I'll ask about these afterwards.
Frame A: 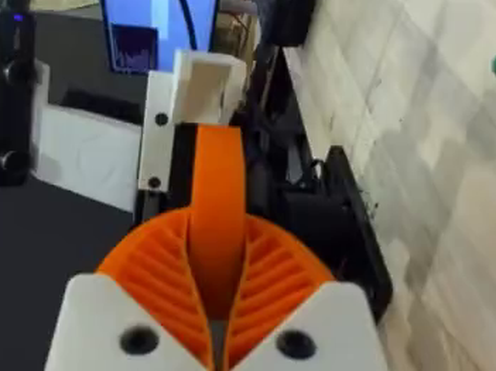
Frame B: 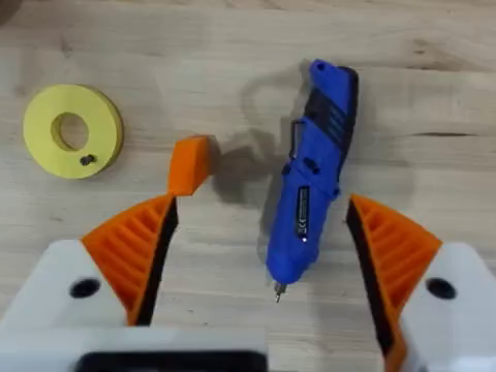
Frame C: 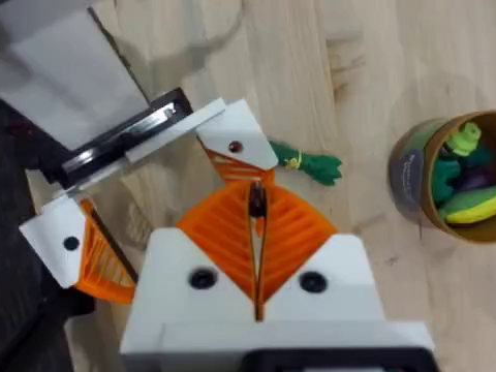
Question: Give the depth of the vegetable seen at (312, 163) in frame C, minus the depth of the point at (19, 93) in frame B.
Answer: 0.07 m

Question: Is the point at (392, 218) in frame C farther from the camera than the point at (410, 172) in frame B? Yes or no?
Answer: Yes

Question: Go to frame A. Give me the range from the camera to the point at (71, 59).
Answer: Approximately 3.23 m

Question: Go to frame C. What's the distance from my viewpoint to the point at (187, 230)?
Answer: Approximately 0.16 m

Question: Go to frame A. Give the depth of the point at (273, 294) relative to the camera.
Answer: Approximately 0.13 m

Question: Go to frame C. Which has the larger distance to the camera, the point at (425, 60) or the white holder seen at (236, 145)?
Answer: The point at (425, 60)

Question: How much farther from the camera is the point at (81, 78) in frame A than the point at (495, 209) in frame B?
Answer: 2.92 m

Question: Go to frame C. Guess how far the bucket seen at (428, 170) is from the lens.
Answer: Approximately 0.37 m

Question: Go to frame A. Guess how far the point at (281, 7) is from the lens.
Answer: Approximately 0.72 m

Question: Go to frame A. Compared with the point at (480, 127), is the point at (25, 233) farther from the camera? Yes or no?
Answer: Yes

